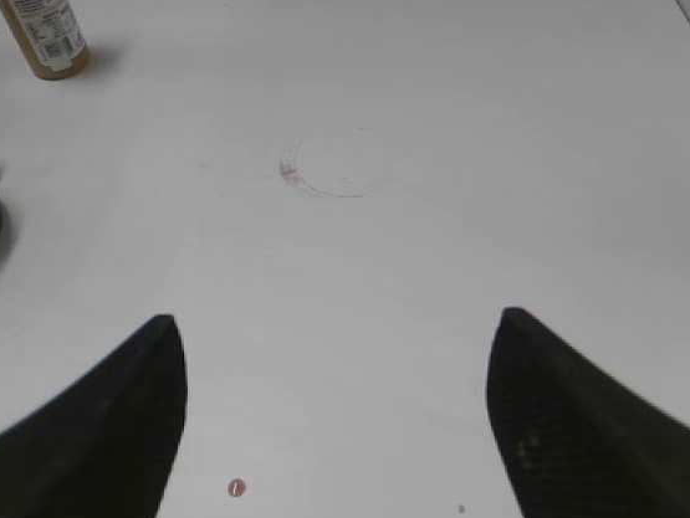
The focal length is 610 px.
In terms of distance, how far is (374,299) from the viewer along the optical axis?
380mm

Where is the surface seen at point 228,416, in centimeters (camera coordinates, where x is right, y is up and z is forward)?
(-6.4, -8.6, 33.9)

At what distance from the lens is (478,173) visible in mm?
440

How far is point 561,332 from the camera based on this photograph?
0.363m

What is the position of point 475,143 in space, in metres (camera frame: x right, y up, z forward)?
(0.099, 0.088, 0.459)

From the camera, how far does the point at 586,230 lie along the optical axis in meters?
0.406

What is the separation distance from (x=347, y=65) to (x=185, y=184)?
0.181m

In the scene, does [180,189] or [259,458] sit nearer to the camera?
[259,458]

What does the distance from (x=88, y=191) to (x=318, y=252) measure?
17.8cm

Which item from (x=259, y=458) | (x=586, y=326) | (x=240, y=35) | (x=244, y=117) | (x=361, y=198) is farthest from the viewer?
(x=240, y=35)

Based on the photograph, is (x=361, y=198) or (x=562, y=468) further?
(x=361, y=198)

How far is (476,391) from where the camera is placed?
0.343 m

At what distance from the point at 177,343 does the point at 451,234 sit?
312mm

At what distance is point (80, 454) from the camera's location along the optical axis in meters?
0.076

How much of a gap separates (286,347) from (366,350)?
0.047m

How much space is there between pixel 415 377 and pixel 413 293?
0.182 ft

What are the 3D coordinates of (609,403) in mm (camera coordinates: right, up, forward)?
(37, -20, 86)

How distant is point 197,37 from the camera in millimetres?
551

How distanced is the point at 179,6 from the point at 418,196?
1.075 feet

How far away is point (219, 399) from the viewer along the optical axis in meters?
0.345

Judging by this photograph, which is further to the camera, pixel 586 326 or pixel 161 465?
pixel 586 326

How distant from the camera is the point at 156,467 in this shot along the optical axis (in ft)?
0.346

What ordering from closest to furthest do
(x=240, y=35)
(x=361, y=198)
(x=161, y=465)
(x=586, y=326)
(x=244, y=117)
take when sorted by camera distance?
(x=161, y=465), (x=586, y=326), (x=361, y=198), (x=244, y=117), (x=240, y=35)
